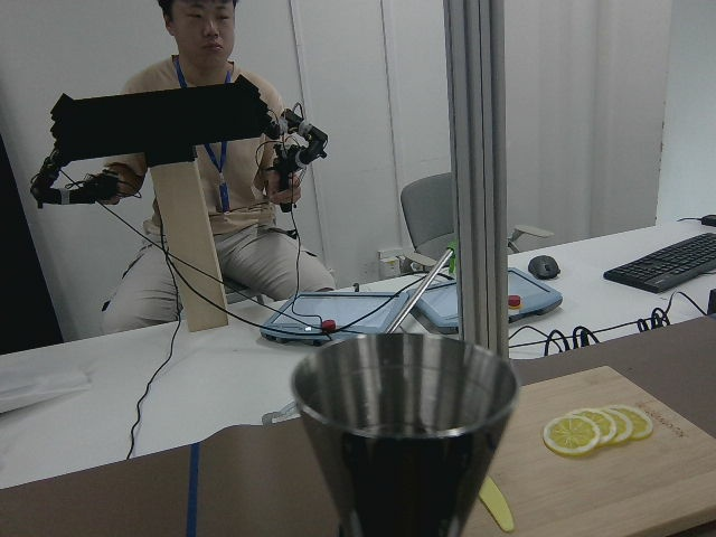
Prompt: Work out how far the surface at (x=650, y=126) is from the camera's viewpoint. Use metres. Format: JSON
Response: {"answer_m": 2.239}

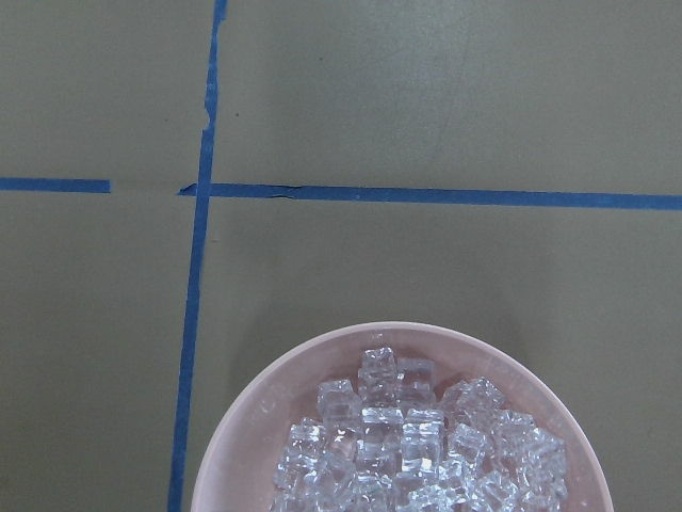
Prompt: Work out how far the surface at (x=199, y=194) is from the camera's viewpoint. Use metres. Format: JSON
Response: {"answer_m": 0.365}

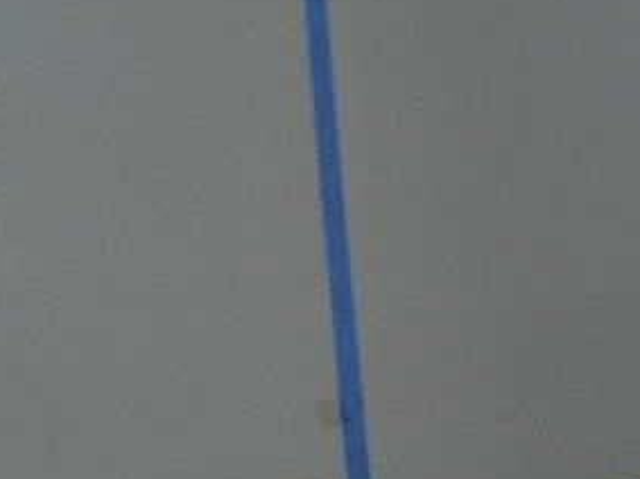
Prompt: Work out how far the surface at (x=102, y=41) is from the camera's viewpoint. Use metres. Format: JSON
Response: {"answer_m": 0.491}

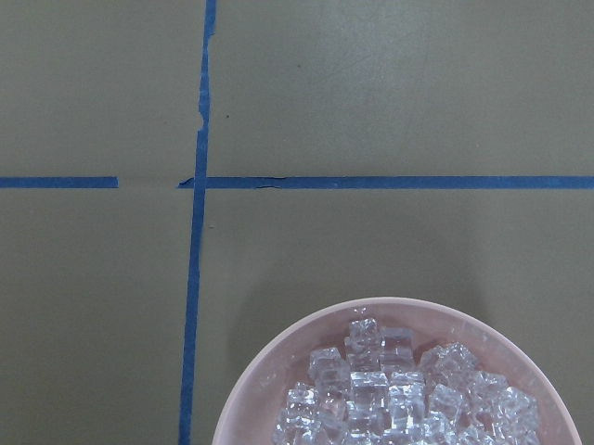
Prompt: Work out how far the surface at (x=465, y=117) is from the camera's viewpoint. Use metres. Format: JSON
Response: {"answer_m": 0.351}

